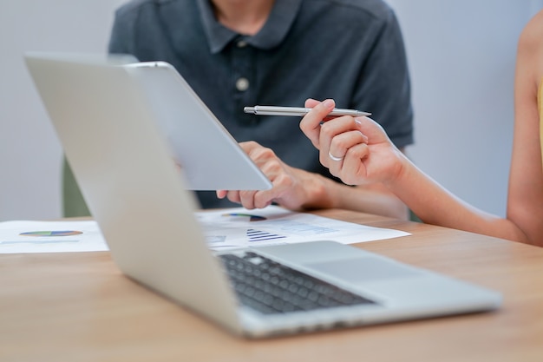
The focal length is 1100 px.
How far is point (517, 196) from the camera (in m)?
1.44
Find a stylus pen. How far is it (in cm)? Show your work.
Position in the image: (298, 111)
Edges: (243, 109), (370, 113)
Size in pixels = sqrt((370 - 243)**2 + (113 - 109)**2) = 127 px
Actual size ~ 14.5 cm
Depth = focal length * actual size / size in pixels = 1100 * 14.5 / 127 = 125.6 cm
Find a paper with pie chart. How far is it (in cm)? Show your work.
Position in the image: (281, 228)
Edges: (201, 225), (408, 233)
Size in pixels = sqrt((408 - 201)**2 + (233 - 225)**2) = 207 px
Actual size ~ 24.1 cm
Depth = focal length * actual size / size in pixels = 1100 * 24.1 / 207 = 128.1 cm
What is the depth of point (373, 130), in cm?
133.5
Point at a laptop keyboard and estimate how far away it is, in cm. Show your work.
Position in the image: (281, 286)
Edges: (227, 271), (373, 302)
Size in pixels = sqrt((373 - 227)**2 + (302 - 271)**2) = 149 px
Actual size ~ 11.8 cm
Depth = focal length * actual size / size in pixels = 1100 * 11.8 / 149 = 87.1 cm
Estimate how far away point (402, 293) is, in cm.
86.6
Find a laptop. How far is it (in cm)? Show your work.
Position in the image: (179, 241)
Edges: (26, 61), (498, 307)
Size in pixels = sqrt((498 - 26)**2 + (307 - 61)**2) = 532 px
Actual size ~ 41.8 cm
Depth = focal length * actual size / size in pixels = 1100 * 41.8 / 532 = 86.4 cm
